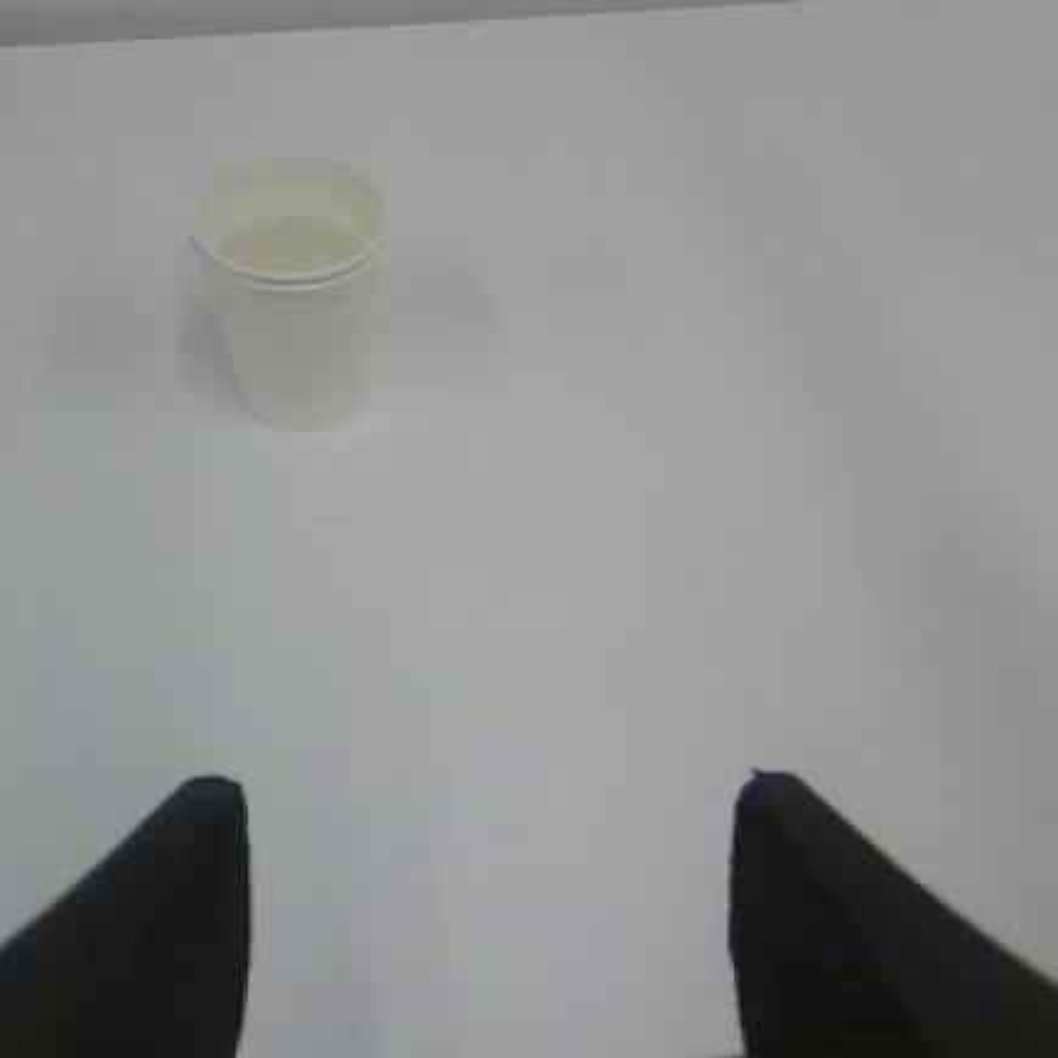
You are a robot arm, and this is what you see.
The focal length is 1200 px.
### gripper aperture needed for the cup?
5.8 cm

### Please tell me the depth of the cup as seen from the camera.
41.3 cm

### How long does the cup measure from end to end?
10.1 cm

